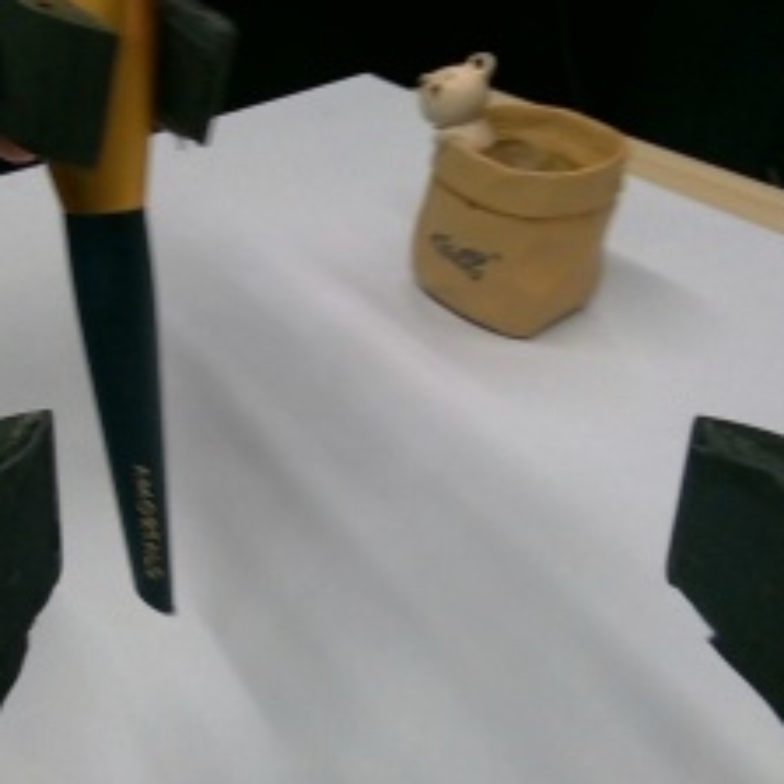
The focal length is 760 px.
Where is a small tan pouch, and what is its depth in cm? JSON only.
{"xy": [519, 194], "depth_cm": 29.0}
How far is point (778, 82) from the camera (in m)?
1.369
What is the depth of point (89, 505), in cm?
27.1
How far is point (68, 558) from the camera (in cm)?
25.4
